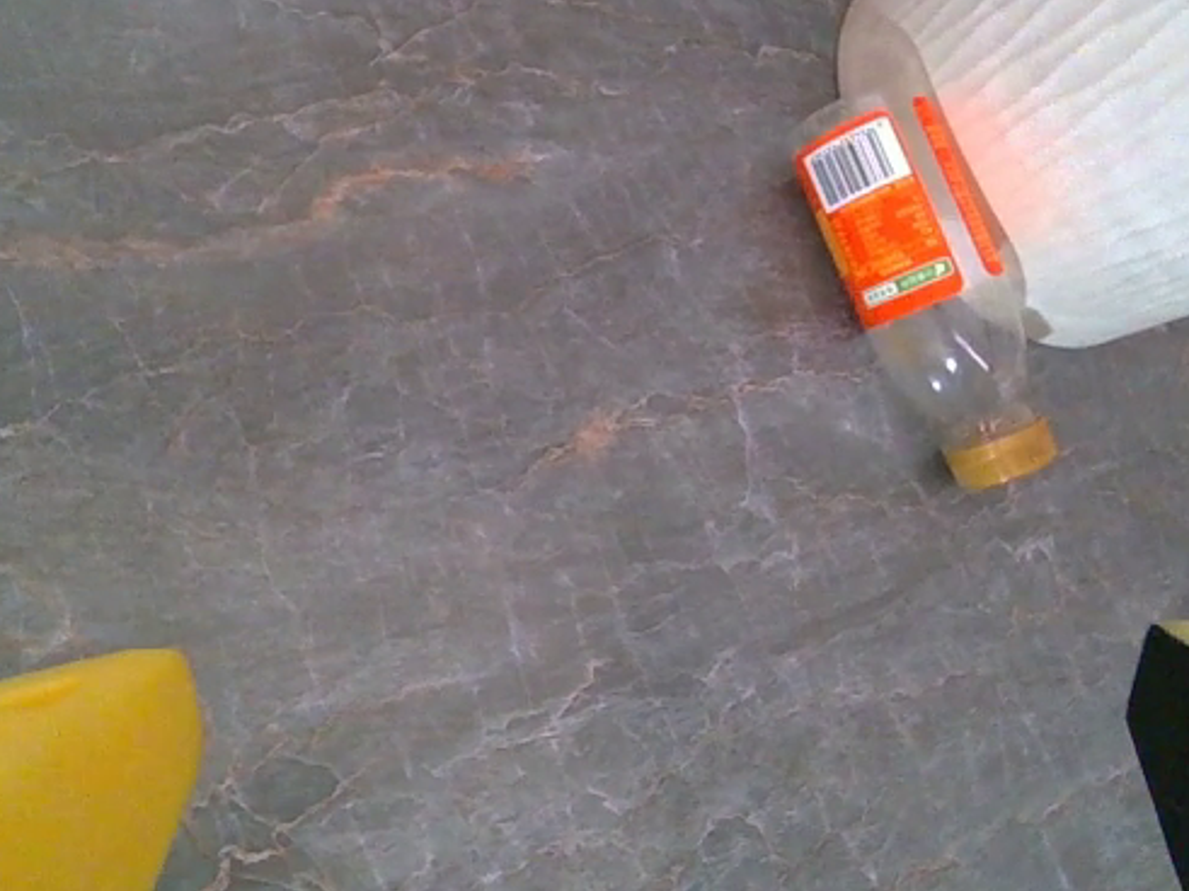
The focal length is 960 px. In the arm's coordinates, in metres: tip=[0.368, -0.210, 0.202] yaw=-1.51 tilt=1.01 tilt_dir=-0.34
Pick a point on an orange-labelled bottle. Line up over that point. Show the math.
Orange-labelled bottle: pixel (904, 236)
Going straight down, the gripper lands at: (283, 735)
Offset right in the image ~ 0.184 m
Offset up in the image ~ 0.169 m
Image right, in the arm's axes = (cos(yaw), sin(yaw)) = (cos(-1.51), sin(-1.51)) = (0.061, -0.998)
Image up, in the arm's axes = (-sin(yaw), cos(yaw)) = (0.998, 0.061)
Move = offset right * image right + offset up * image up = 0.184 * (0.061, -0.998) + 0.169 * (0.998, 0.061) = (0.180, -0.173) m
Goal = tip + move = (0.368, -0.210) + (0.180, -0.173) = (0.548, -0.383) m
Distance to move = sqrt(0.180**2 + (-0.173)**2) = 0.250 m
Lined up already (within 0.02 m)? 0.250 >= 0.02, so no
